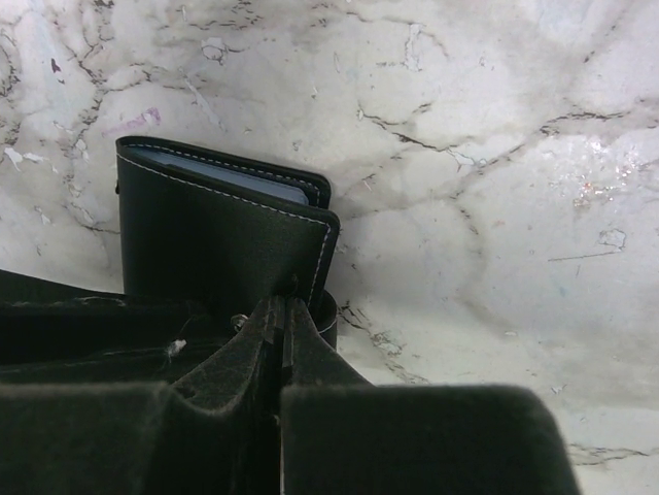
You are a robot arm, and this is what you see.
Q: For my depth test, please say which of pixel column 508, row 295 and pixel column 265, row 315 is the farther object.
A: pixel column 508, row 295
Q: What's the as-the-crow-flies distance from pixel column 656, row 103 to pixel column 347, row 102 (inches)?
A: 3.1 inches
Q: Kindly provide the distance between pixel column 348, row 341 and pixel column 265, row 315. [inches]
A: 2.3 inches
